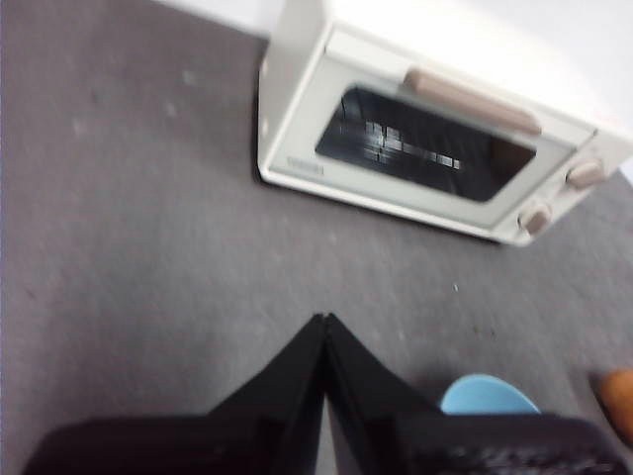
tool-frame planar fingertip move to the handle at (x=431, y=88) ... Right: 9 centimeters, up: 6 centimeters
required lateral move for the blue bowl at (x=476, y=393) ... Right
EE vertical move in image to aim at the blue bowl ... Down
